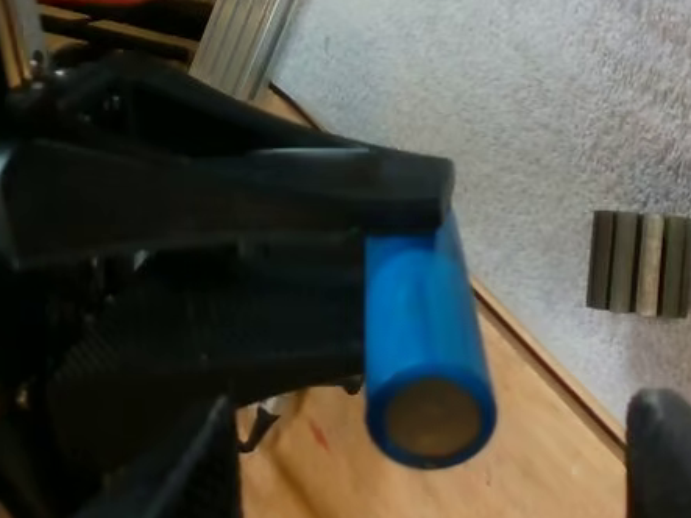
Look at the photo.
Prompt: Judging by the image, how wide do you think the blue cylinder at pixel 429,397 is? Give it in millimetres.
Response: About 17 millimetres

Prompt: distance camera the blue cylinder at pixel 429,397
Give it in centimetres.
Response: About 13.1 centimetres

